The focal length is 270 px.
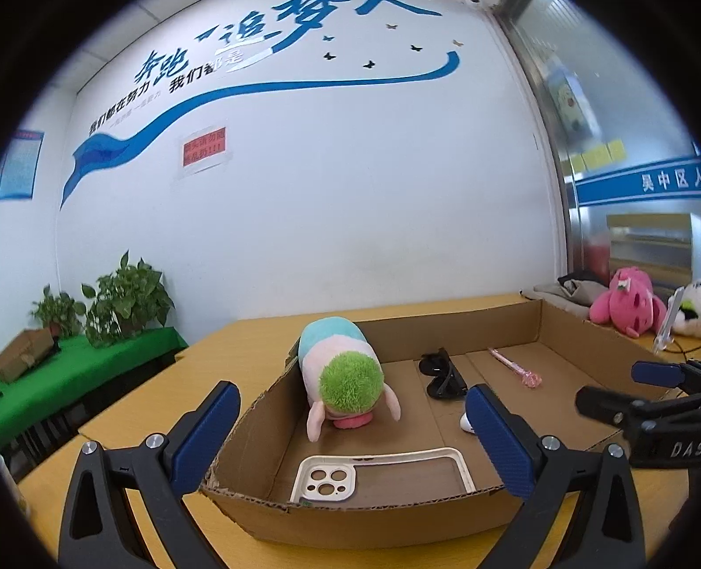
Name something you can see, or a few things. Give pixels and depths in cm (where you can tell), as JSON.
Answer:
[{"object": "cream phone case", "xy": [381, 479], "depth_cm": 19.4}, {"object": "pink pen", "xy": [515, 366], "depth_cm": 33.4}, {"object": "shallow cardboard box", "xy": [566, 342], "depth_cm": 31.7}, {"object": "pink plush", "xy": [625, 305]}]

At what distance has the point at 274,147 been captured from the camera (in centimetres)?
89.3

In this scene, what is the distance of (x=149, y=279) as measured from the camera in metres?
0.888

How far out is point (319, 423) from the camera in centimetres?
24.4

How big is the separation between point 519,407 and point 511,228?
0.800m

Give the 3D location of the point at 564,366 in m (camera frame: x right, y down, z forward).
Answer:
(0.334, 0.121, 0.310)

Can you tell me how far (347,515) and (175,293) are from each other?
1.181m

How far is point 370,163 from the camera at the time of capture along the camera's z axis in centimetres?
87.5

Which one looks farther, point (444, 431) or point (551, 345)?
point (551, 345)

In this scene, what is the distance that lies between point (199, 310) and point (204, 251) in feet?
0.817

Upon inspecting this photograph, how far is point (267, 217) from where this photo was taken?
3.048ft

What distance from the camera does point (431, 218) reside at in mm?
882

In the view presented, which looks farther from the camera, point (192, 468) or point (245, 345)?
point (245, 345)

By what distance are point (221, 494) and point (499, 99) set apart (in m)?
1.302

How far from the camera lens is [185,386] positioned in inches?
16.56

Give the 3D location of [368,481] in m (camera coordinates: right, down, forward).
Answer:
(0.016, 0.172, 0.193)

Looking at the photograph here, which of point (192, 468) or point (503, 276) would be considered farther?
point (503, 276)

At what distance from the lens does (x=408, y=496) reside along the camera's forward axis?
169mm
